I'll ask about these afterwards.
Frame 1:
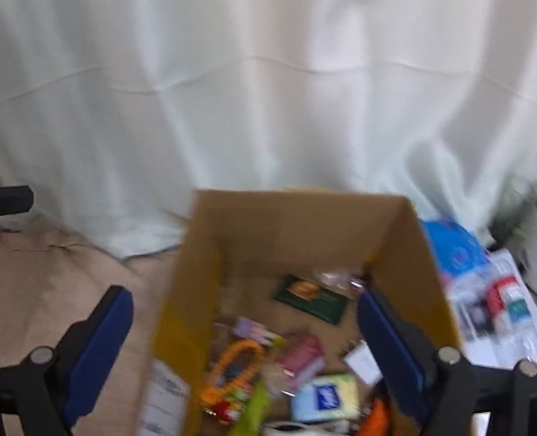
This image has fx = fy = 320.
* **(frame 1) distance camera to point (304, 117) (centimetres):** 34.9
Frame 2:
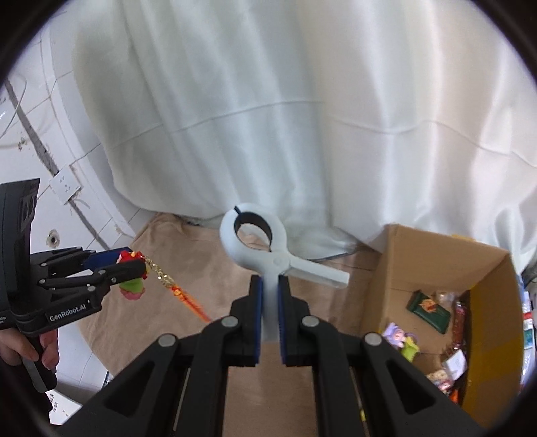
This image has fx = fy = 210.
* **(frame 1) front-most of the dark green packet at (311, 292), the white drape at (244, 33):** white drape
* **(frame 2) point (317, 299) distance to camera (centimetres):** 34.8
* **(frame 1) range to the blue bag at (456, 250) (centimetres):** 38.7
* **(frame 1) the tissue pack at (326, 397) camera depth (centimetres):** 29.9
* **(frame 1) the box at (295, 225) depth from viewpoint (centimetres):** 37.3
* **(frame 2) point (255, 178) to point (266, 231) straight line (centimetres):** 23.2
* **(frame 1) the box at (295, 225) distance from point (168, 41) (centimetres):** 24.5
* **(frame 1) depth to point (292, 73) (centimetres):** 31.2
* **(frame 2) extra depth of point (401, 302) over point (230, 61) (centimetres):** 9.0
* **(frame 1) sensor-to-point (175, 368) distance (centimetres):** 24.4
